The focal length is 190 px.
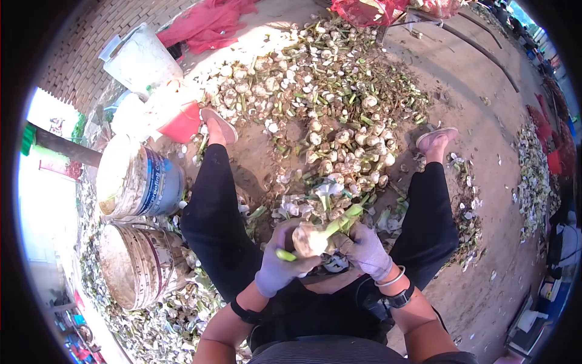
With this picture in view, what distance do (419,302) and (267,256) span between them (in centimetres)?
32.5

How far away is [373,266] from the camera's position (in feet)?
0.931

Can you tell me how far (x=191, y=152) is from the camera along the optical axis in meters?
0.785

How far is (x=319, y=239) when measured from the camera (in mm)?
308

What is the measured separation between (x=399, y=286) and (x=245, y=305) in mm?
295

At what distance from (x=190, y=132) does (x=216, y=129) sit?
0.182 m

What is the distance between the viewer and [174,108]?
0.594 meters

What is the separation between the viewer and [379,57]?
0.842m

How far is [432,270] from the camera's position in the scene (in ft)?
1.289

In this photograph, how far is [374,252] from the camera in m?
0.288

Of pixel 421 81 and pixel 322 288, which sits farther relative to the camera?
pixel 421 81

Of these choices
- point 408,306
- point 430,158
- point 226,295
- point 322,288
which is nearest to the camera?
point 408,306

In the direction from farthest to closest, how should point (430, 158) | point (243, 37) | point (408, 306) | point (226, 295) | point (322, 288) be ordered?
point (243, 37)
point (430, 158)
point (322, 288)
point (226, 295)
point (408, 306)

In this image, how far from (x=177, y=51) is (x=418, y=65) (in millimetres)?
1709

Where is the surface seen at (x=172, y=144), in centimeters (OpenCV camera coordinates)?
(-70.5, -22.8, 79.9)

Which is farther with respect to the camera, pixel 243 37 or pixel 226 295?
pixel 243 37

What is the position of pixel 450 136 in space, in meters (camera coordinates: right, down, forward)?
(0.688, -0.239, 0.663)

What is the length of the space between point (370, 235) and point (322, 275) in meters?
0.438

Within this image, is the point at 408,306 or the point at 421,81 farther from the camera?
the point at 421,81

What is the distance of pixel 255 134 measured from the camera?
2.524ft

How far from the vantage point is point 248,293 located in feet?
0.997

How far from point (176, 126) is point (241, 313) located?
0.745m

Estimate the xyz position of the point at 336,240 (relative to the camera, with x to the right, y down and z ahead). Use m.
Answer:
(0.057, 0.095, 0.319)
